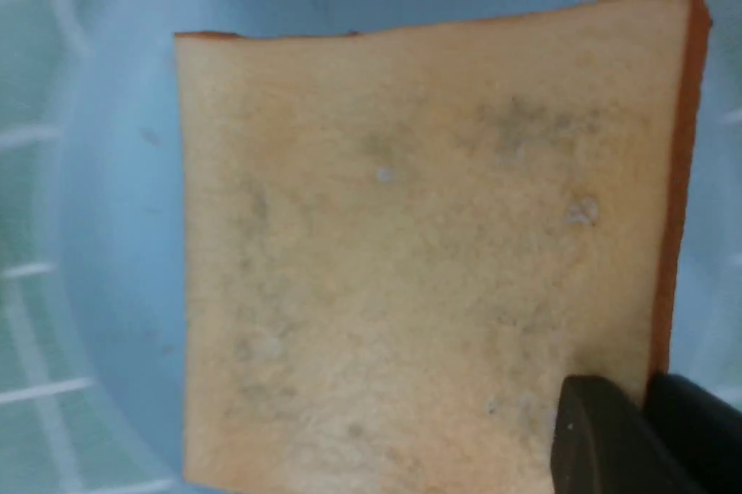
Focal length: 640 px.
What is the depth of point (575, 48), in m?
0.109
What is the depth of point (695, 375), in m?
0.192
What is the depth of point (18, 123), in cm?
19.7
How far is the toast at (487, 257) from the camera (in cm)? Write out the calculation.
True span ≈ 9.4 cm
Endpoints: (186, 264), (677, 254)
Span in pixels = √((677 − 186)² + (264 − 254)²) = 491 px
Distance = focal length × true span / span in pixels = 640 × 9.4 / 491 = 12.3 cm
